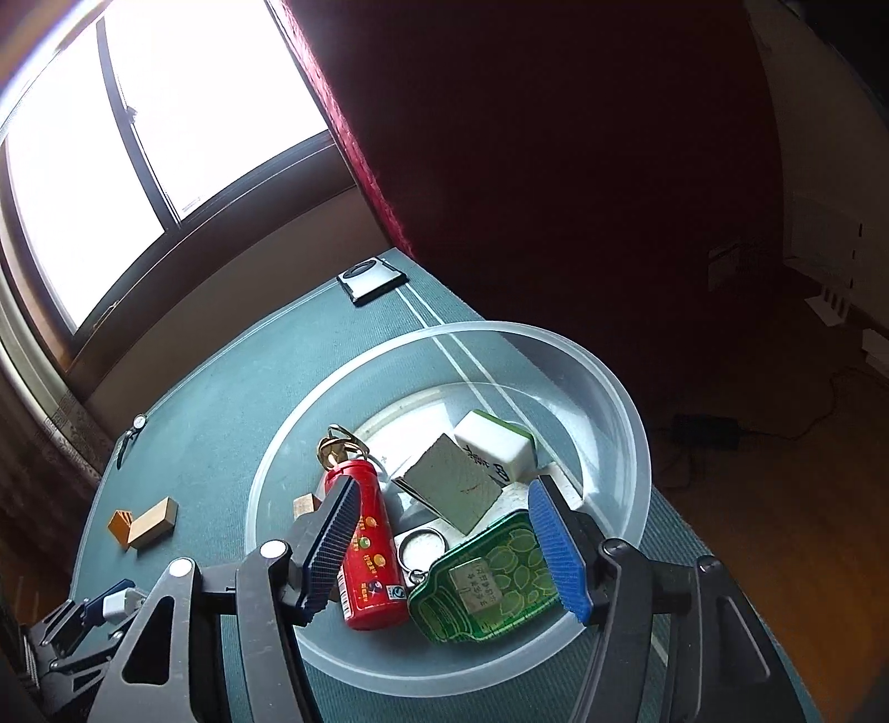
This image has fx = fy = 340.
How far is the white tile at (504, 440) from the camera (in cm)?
16.3
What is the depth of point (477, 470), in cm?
15.9
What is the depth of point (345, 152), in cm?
50.2
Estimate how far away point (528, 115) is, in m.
0.408
